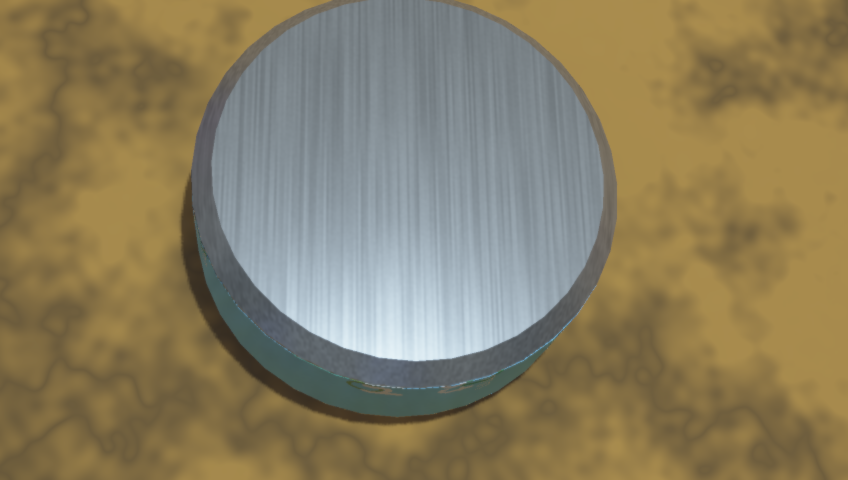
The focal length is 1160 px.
What distance is there between the can @ <400, 203> and point <346, 369>? Tell me briefly. Straight line: 34 millimetres.
Compare the depth of the can @ <400, 203> and point <820, 49>. Which is farther? Tell me briefly. It's point <820, 49>.
how far apart point <820, 49> and point <513, 263>
Tell me briefly. 120 millimetres
